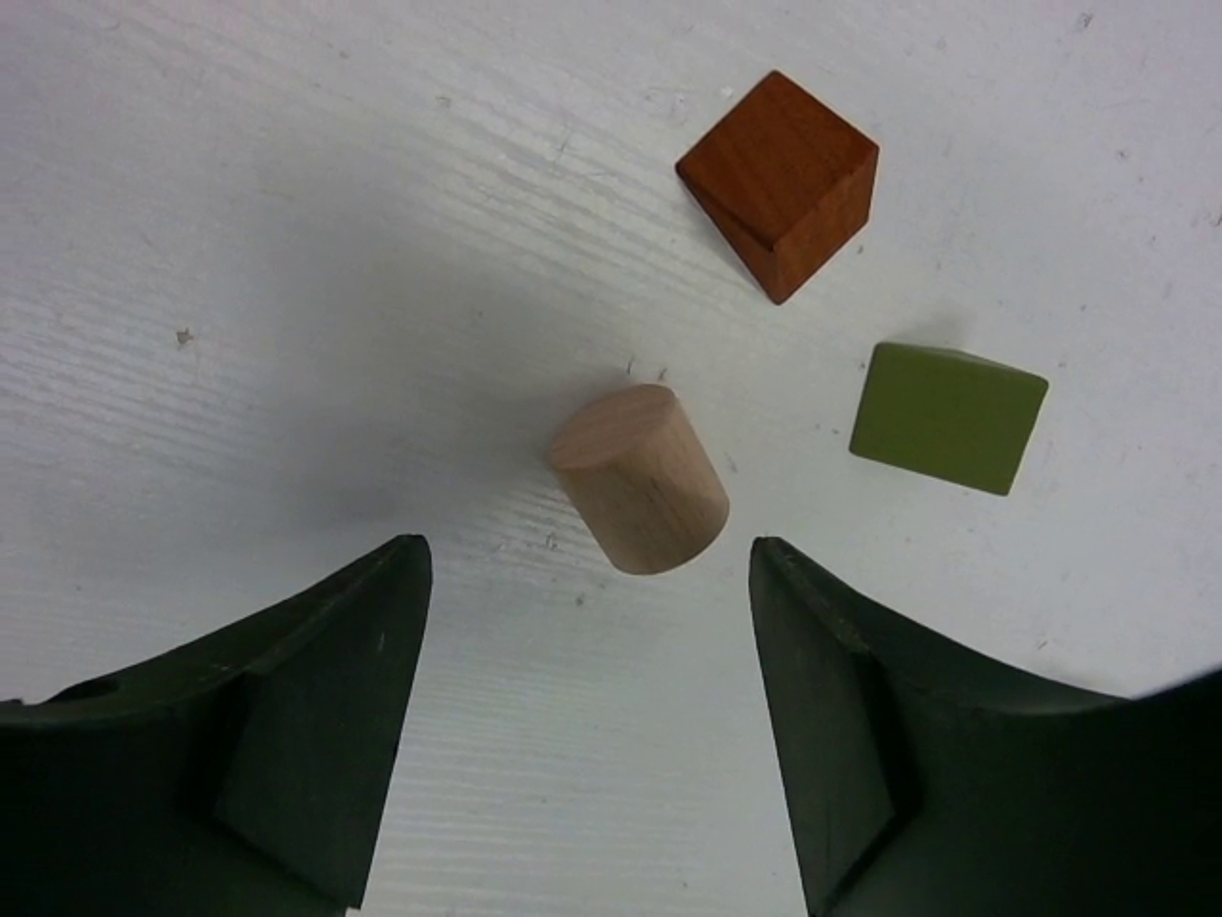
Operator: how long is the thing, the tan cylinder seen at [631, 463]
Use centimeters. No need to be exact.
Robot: Probably 4 cm.
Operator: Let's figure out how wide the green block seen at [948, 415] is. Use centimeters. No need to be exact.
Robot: Close to 4 cm.
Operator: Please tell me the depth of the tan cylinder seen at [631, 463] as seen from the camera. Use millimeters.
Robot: Looks like 140 mm.
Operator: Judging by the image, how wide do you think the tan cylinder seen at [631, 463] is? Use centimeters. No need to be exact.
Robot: Somewhere near 3 cm.
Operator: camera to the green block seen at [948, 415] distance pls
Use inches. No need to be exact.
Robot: Maybe 7 in.
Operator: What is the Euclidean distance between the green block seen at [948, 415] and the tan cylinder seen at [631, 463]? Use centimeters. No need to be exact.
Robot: ~8 cm
